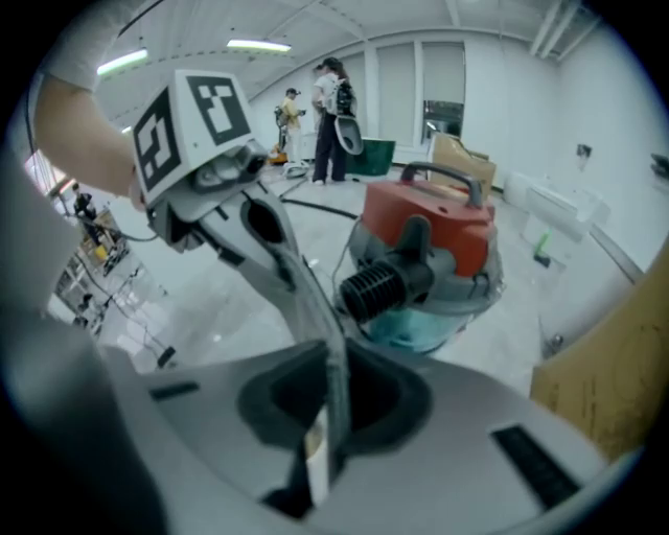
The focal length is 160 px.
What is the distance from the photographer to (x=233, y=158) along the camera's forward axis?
0.322 feet

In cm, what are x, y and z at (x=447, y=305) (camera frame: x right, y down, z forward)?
(14.4, 5.5, 18.1)

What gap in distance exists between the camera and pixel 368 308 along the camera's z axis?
137 mm

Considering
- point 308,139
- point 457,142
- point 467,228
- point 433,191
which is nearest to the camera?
point 467,228

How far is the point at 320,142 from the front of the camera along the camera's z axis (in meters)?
1.66

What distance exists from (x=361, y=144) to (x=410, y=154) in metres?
1.71

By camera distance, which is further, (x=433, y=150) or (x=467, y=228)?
(x=433, y=150)

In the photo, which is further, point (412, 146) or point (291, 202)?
point (412, 146)

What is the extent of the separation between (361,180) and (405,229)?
2.17 meters

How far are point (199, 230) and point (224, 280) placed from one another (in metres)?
0.79

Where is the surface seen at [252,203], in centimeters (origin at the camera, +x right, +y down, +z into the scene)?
(-8.3, -5.8, 13.3)

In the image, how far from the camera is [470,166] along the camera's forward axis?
1.33 m

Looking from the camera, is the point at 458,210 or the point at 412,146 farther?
the point at 412,146

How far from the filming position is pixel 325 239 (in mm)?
933

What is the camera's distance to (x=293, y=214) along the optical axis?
123.7cm

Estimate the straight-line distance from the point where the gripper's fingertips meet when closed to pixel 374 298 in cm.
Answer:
5.5

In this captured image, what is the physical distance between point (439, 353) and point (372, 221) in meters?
0.48

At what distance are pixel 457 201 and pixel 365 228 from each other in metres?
0.14

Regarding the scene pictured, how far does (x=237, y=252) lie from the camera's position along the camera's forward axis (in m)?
0.11

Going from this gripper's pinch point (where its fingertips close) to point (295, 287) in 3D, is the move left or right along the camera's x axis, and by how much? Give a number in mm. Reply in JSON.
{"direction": "left", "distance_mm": 33}

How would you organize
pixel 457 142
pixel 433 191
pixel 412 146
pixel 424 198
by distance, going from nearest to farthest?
pixel 424 198 → pixel 433 191 → pixel 457 142 → pixel 412 146

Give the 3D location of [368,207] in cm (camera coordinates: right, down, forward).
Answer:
(4.5, -8.7, 23.2)

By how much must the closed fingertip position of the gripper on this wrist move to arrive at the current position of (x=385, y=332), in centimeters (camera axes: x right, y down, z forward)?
(10.7, 9.7, 21.2)

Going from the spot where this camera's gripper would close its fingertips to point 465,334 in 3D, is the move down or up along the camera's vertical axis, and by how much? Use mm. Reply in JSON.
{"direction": "down", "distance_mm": 199}

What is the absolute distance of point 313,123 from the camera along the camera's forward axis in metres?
3.27

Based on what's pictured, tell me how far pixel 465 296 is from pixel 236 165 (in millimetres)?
289

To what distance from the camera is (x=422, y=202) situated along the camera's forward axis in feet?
0.52
